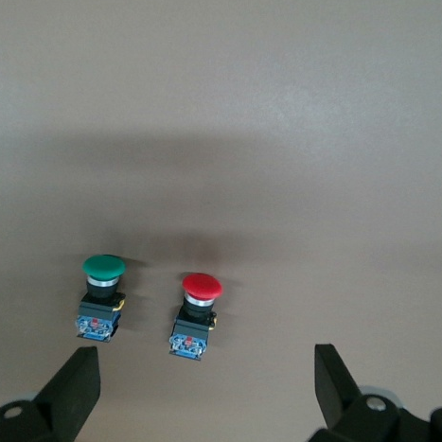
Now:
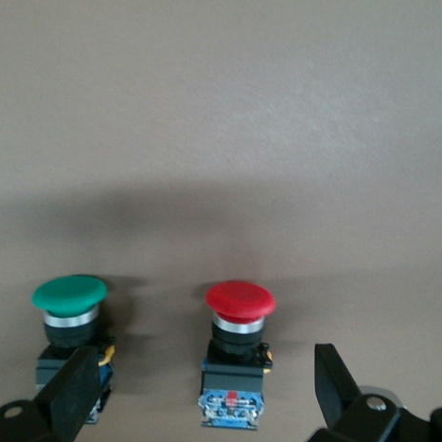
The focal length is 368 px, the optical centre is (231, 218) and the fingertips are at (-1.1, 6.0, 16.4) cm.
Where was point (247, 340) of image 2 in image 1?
[202, 309]
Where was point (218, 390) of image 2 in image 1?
[181, 335]
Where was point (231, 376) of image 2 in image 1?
[190, 328]
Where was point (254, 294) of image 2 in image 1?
[211, 284]
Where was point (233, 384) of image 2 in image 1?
[191, 333]
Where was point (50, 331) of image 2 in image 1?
[89, 286]
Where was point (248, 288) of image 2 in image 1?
[208, 279]
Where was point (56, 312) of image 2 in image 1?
[94, 277]
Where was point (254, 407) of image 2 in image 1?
[200, 347]
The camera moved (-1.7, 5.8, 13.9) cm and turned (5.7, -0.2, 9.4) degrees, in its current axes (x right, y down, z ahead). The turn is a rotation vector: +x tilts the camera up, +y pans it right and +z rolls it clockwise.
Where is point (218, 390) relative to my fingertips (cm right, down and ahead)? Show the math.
In image 1: (181, 335)
Lens distortion: small, but the shift is too small to rely on once the turn is undone
Estimated depth ~ 20.5 cm
Right of the camera = (x - centre x) * depth / focal length = (218 - 231) * 20.5 / 368 = -0.7 cm
Down from the camera = (y - centre y) * depth / focal length = (390 - 218) * 20.5 / 368 = 9.6 cm
From the fingertips = (right, down, depth) - fingertips = (-0.7, 9.6, 20.5) - (-1.1, 6.0, 16.4) = (0.4, 3.6, 4.1) cm
Between the fingers? no
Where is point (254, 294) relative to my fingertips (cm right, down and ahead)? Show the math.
In image 1: (211, 284)
Lens distortion: small
With the camera's turn undone = (211, 284) rotated by (-5.7, 0.2, -9.4) degrees = (226, 325)
Parallax in y = 325 - 294 = 31 px
Pixels from centre = 325 - 218 = 107 px
Depth = (focal length * move down - pixels from centre * move ahead) / parallax = (368 * 5.8 - 107 * 13.9) / 31 = (2134.4 - 1487.3) / 31 = 647.1 / 31 = 20.9 cm
Right of the camera = (x - centre x) * depth / focal length = (254 - 231) * 20.9 / 368 = 1.3 cm
Down from the camera = (y - centre y) * depth / focal length = (294 - 218) * 20.9 / 368 = 4.3 cm
From the fingertips = (right, down, depth) - fingertips = (1.3, 4.3, 20.9) - (-1.1, 6.0, 16.4) = (2.4, -1.7, 4.5) cm
Between the fingers? no
